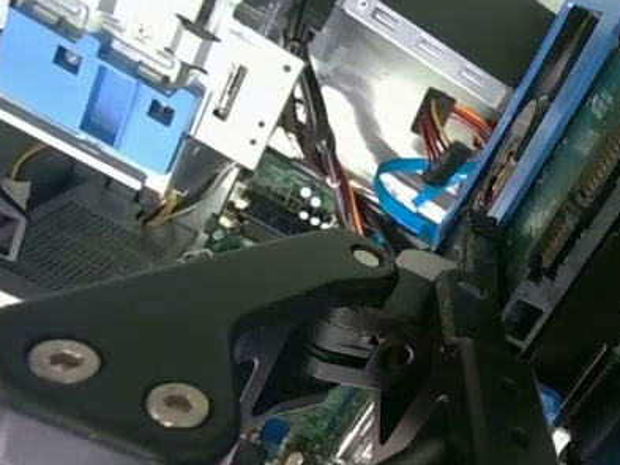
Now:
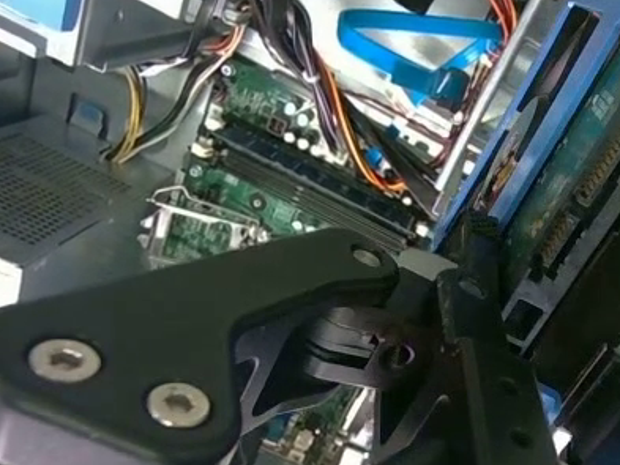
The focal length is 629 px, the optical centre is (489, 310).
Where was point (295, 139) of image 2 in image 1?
[309, 217]
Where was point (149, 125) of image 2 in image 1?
[182, 198]
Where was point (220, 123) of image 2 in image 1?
[246, 203]
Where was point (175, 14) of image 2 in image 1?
[252, 166]
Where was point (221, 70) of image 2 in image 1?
hidden
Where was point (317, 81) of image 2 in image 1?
[338, 186]
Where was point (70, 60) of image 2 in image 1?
[163, 190]
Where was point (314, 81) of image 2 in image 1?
[336, 186]
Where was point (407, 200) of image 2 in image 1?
hidden
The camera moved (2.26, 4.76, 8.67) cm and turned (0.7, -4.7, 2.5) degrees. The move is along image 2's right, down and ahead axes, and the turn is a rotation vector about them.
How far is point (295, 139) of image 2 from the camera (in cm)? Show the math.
Match in image 1: (309, 217)
Lens distortion: small
Without the rotation = (309, 217) rotated by (-0.7, 4.7, -2.5) degrees = (360, 233)
Parallax in y = 233 - 139 = 94 px
Pixels from centre = 233 - 310 = -77 px
Depth = (focal length * move down - pixels from centre * move ahead) / parallax = (629 * 4.76 - (-77) * 8.67) / 94 = (2994.04 - (-667.59)) / 94 = 3661.63 / 94 = 39.0 cm
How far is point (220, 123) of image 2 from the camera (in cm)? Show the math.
Match in image 1: (246, 203)
Lens distortion: small
Without the rotation = (246, 203) rotated by (-0.7, 4.7, -2.5) degrees = (300, 223)
Parallax in y = 223 - 123 = 100 px
Pixels from centre = 223 - 310 = -87 px
Depth = (focal length * move down - pixels from centre * move ahead) / parallax = (629 * 4.76 - (-87) * 8.67) / 100 = (2994.04 - (-754.29)) / 100 = 3748.33 / 100 = 37.5 cm
